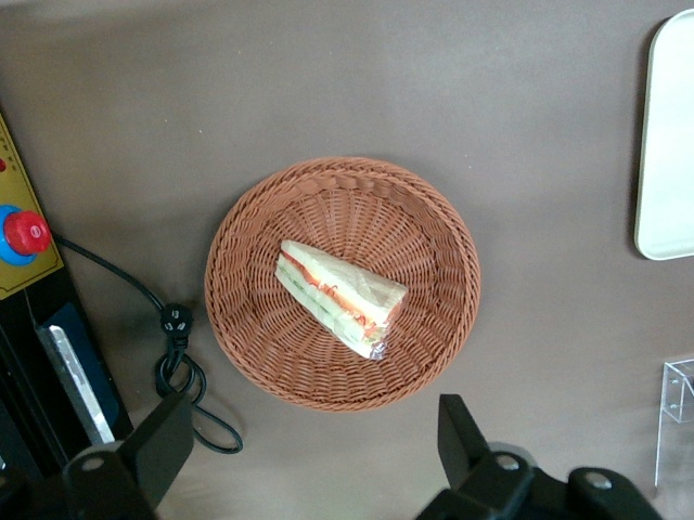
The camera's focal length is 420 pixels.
Relative to the fingertips, is the sandwich at (338, 295) or the basket at (240, 314) nearer? the sandwich
